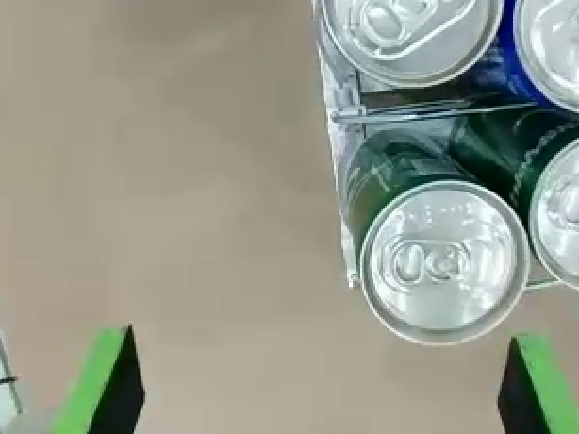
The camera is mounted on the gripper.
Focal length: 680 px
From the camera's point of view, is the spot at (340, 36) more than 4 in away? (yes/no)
Yes.
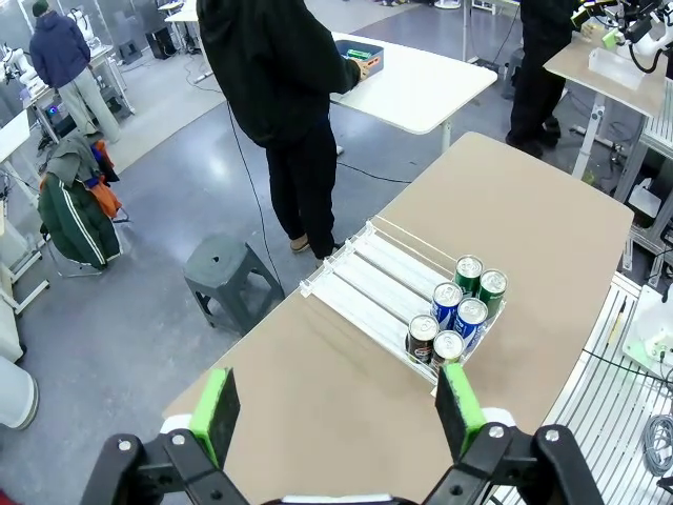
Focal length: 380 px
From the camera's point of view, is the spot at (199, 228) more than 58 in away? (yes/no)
Yes.
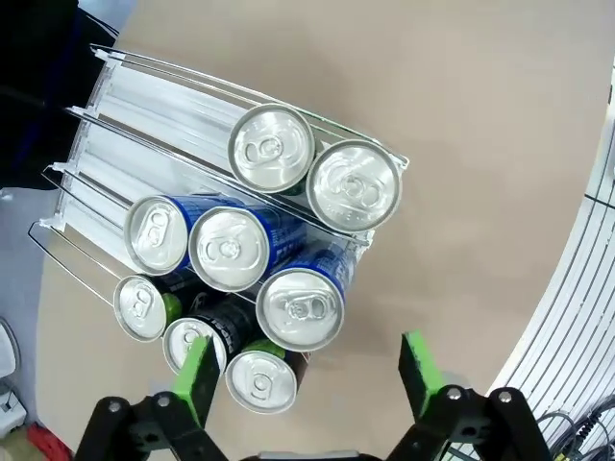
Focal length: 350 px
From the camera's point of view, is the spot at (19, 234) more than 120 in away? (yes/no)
No.
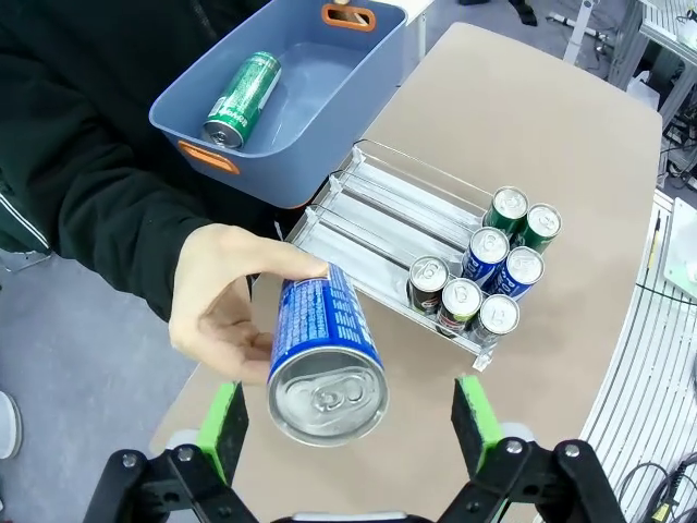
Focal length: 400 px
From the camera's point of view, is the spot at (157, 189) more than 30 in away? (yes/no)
No.
